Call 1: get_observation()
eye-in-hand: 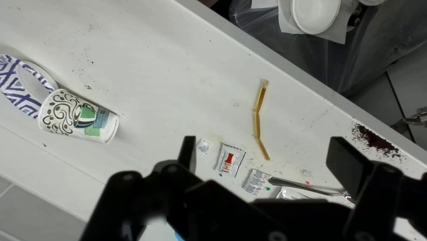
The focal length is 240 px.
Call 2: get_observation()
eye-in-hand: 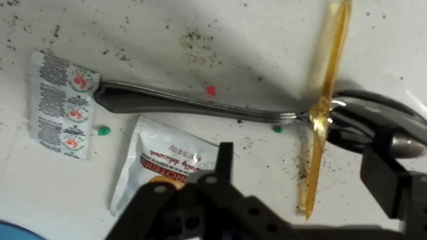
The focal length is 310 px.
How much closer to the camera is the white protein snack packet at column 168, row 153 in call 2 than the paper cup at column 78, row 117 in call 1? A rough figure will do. 25 centimeters
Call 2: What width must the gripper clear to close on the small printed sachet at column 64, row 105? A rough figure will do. 4 centimeters
